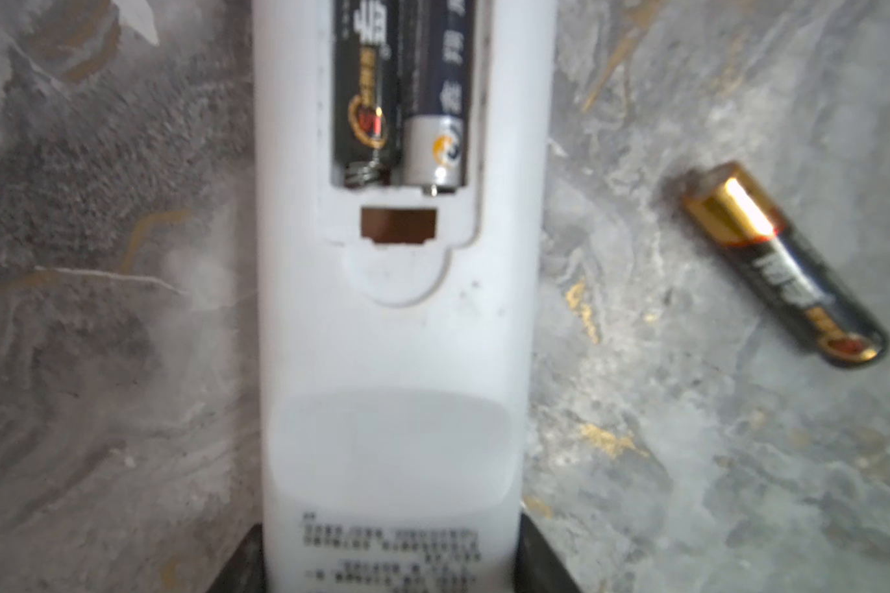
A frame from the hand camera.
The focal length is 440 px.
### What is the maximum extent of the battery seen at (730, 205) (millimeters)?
43 millimeters

